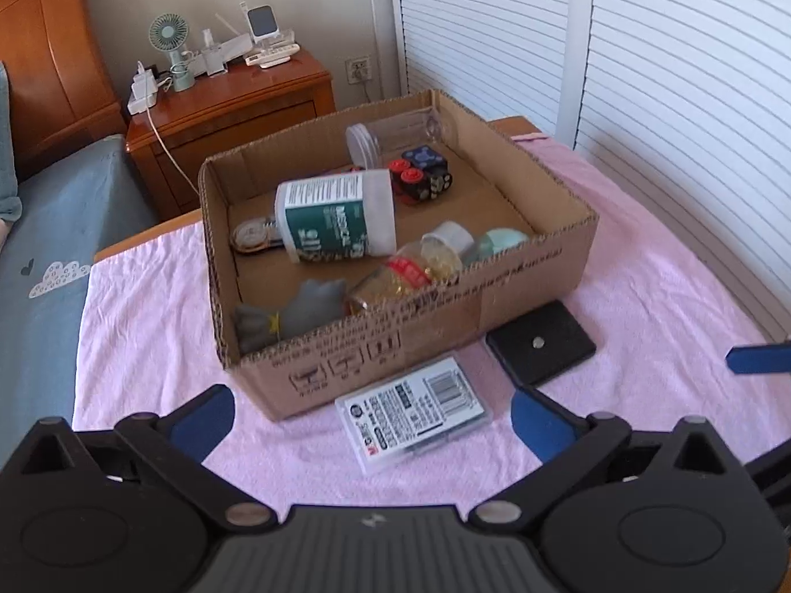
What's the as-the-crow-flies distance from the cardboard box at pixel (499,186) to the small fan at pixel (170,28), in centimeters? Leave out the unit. 92.2
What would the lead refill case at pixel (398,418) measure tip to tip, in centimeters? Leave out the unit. 8.3
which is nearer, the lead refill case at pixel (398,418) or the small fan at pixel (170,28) lead refill case
